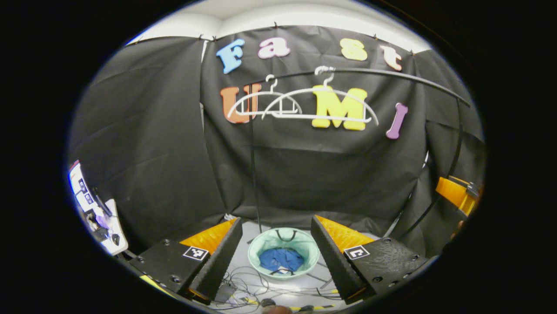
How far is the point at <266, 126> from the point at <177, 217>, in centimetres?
approximately 106.0cm
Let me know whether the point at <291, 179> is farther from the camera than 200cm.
no
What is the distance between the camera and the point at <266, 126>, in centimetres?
approximately 86.8cm
